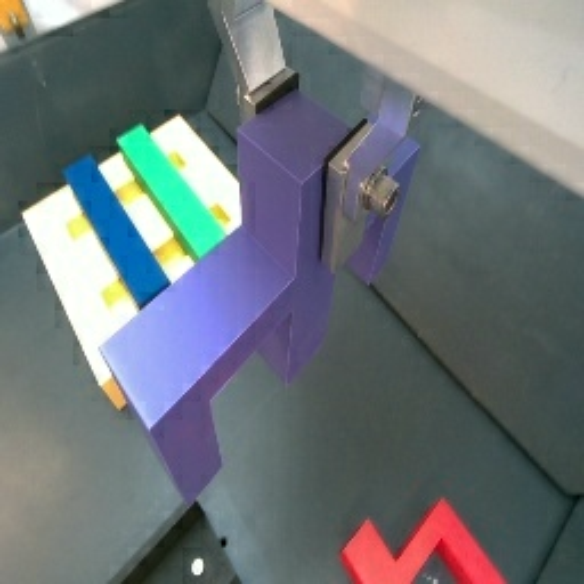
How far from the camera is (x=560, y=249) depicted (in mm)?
338

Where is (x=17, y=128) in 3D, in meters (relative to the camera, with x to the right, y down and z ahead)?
(-0.355, -0.162, 0.466)

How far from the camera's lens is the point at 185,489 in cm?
14.8

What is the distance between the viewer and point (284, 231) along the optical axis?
0.126m

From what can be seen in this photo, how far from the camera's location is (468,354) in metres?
0.388

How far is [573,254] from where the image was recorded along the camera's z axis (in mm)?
332

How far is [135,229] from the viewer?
0.391 m

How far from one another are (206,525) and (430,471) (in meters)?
0.224

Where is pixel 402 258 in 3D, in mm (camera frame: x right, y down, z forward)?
(140, -29, 426)

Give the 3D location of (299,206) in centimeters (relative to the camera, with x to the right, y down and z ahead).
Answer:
(0.5, -2.1, 11.5)

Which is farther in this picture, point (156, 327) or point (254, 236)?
point (254, 236)

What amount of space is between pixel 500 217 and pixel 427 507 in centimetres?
23.2

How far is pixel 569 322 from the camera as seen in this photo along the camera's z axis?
336 millimetres

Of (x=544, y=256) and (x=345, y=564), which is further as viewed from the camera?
(x=544, y=256)

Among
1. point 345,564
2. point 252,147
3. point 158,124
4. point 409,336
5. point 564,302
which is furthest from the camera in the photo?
point 158,124

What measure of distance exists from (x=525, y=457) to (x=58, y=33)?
674mm

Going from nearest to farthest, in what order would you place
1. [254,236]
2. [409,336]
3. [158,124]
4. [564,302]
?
[254,236] → [564,302] → [409,336] → [158,124]

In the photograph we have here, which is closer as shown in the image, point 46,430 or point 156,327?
point 156,327

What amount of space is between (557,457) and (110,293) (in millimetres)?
476

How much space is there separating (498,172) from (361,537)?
302 millimetres

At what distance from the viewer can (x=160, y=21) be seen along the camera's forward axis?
1.711 ft

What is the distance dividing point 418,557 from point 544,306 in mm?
218

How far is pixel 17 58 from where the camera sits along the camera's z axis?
1.461ft
